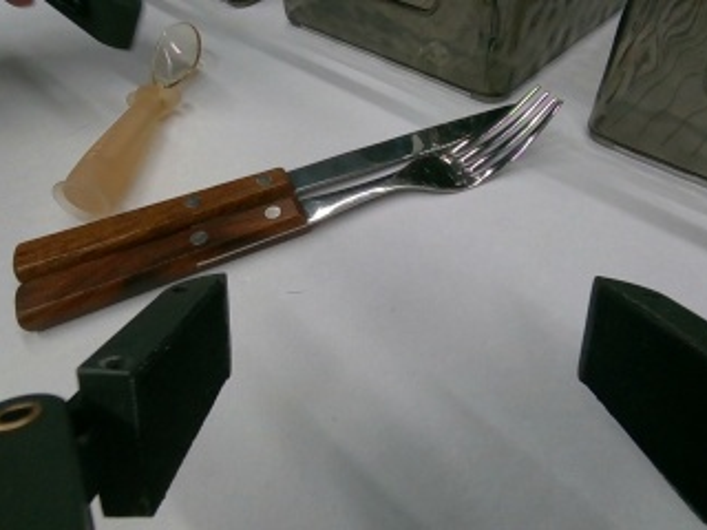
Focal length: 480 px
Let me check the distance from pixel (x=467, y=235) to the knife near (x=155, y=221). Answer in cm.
10.8 centimetres
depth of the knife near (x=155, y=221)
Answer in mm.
166 millimetres
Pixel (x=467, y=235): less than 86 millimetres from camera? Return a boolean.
False
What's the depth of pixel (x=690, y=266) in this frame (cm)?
15.0 centimetres
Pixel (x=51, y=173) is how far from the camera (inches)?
8.3 inches
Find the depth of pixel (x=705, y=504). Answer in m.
0.067 metres
